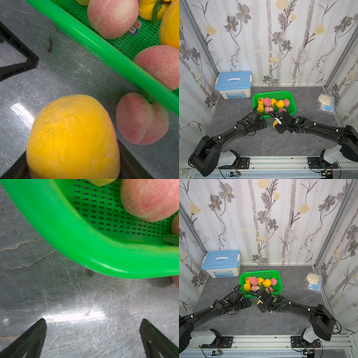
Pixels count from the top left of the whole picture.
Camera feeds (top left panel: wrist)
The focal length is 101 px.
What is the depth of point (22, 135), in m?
0.193
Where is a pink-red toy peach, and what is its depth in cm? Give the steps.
Location: (141, 119)
Edge pixels: (130, 142), (149, 103)
Size in pixels = sqrt((149 - 130)^2 + (142 - 103)^2) = 43 px
Real size: about 6.2 cm
Depth = focal length * real size / size in pixels = 101 * 6.2 / 43 = 14.6 cm
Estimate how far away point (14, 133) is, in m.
0.193
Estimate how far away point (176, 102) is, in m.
0.108
